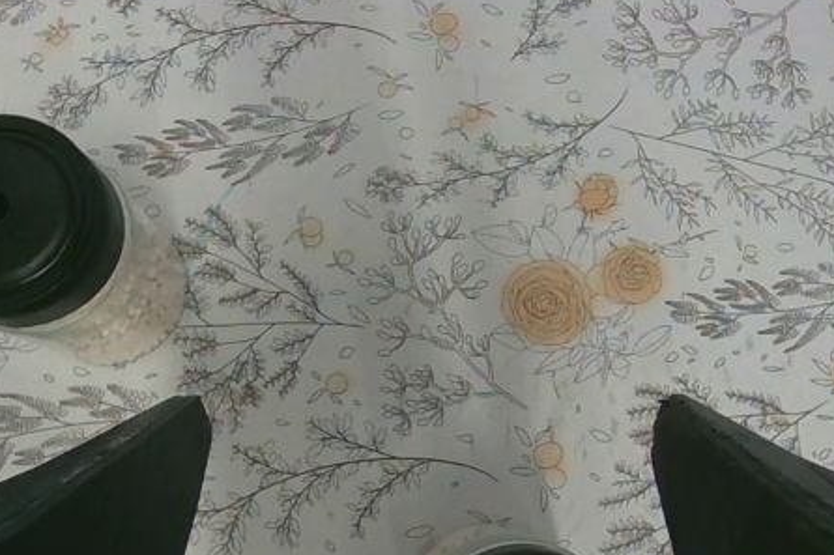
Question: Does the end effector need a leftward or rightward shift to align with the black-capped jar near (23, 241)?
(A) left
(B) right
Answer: A

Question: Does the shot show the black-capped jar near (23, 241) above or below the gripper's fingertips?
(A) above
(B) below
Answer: A

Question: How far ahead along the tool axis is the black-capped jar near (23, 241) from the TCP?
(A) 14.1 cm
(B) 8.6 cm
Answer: B

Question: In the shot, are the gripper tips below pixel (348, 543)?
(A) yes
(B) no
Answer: B

